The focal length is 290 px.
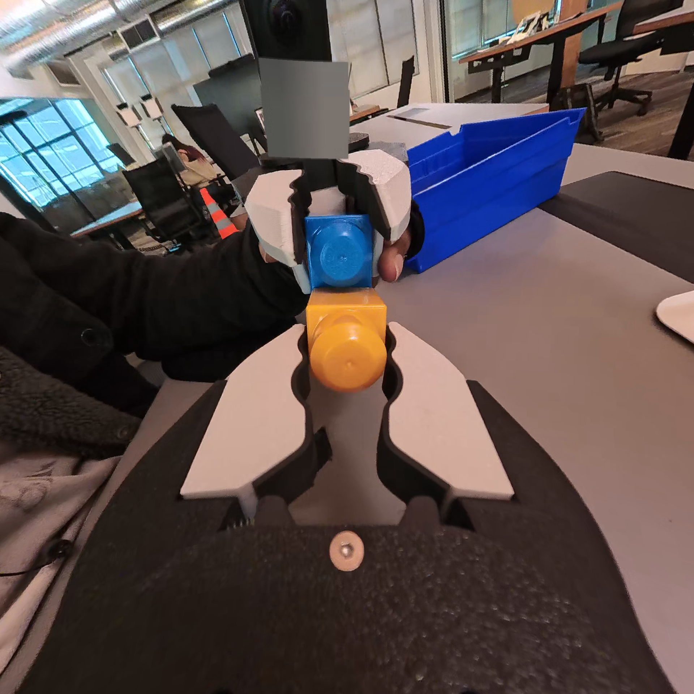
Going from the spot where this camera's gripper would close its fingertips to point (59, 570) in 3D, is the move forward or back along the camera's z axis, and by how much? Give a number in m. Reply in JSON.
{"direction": "forward", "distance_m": 0.082}

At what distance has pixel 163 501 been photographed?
0.198ft

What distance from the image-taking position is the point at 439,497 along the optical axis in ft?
0.21

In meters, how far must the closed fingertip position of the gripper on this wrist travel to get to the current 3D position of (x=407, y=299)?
0.23

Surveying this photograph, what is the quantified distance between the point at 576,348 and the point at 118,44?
7.83 metres

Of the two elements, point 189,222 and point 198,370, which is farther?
point 189,222

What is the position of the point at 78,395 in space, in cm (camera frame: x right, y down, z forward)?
(-23.9, 4.3, 26.0)

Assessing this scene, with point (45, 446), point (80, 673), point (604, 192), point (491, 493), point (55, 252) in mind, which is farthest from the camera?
point (604, 192)

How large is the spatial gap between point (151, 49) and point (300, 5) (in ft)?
24.53

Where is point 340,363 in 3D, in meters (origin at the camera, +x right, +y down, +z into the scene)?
(-0.002, 0.006, 0.099)

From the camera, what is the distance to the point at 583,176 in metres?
0.46

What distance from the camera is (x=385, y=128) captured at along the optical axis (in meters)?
1.11

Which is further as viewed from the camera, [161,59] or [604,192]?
[161,59]

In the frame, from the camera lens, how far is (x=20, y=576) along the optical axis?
0.679 feet

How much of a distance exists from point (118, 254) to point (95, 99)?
24.439 ft

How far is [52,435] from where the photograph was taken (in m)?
0.25

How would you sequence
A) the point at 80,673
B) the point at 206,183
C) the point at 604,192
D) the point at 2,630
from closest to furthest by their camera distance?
the point at 80,673 → the point at 2,630 → the point at 604,192 → the point at 206,183

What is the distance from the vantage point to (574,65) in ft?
9.61

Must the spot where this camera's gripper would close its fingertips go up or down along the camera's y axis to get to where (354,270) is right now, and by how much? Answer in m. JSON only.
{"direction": "up", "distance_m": 0.023}

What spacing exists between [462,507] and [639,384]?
22.8cm

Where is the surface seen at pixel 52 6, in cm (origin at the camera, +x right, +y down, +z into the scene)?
(-369.4, -426.5, 364.9)

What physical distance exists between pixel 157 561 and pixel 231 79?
6333 millimetres

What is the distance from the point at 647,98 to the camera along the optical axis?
2.66 metres

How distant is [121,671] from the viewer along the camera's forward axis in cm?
3.8

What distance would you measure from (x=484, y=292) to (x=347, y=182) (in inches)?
8.93

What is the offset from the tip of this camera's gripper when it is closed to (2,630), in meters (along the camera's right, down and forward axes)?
(-0.221, 0.191, 0.043)
